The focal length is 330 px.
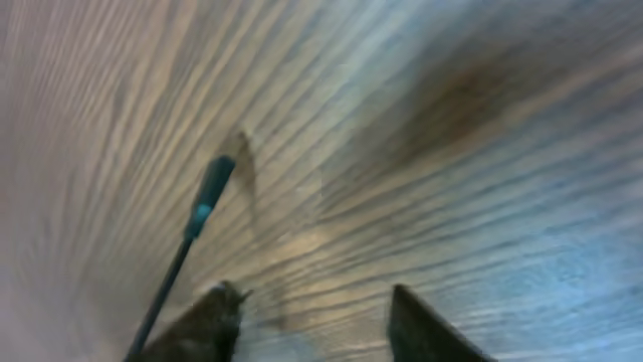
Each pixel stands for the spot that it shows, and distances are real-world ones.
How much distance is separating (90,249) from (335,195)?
232mm

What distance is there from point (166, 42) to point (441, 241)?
5.99 inches

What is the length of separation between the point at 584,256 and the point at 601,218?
15 millimetres

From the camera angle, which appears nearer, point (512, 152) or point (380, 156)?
point (512, 152)

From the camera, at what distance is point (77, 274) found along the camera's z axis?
0.954 ft

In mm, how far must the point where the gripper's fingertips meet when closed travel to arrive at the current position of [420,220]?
58

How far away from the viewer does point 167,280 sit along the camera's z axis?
22.9cm

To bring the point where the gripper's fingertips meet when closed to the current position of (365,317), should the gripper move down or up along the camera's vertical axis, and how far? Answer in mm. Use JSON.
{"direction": "down", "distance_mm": 34}

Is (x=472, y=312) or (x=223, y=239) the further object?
(x=223, y=239)

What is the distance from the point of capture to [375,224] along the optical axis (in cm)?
14.0

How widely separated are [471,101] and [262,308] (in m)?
0.159

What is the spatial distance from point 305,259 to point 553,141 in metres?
0.115

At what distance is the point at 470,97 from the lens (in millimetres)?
107

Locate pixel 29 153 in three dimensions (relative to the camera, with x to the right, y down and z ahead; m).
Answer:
(-0.222, -0.020, 0.247)

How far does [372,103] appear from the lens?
4.80 inches

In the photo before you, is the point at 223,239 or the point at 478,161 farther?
the point at 223,239

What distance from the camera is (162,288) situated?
237mm

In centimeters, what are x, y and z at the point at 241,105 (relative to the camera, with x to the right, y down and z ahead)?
(-3.5, -3.4, 14.7)

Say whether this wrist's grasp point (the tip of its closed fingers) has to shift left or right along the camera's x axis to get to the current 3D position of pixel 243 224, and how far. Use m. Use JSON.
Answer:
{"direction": "left", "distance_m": 0.040}

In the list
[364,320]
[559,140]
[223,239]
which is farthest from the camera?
[223,239]

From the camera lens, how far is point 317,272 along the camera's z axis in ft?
0.541

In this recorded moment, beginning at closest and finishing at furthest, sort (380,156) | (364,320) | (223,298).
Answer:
(223,298), (380,156), (364,320)

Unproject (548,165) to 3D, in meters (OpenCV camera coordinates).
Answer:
(0.074, -0.005, 0.105)

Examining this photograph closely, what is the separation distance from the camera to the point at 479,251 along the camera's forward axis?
12.5 centimetres

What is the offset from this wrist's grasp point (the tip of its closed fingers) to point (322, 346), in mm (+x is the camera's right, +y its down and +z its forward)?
(2, 60, 90)

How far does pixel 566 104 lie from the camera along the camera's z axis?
3.81 inches

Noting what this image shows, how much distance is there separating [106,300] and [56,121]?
0.162 meters
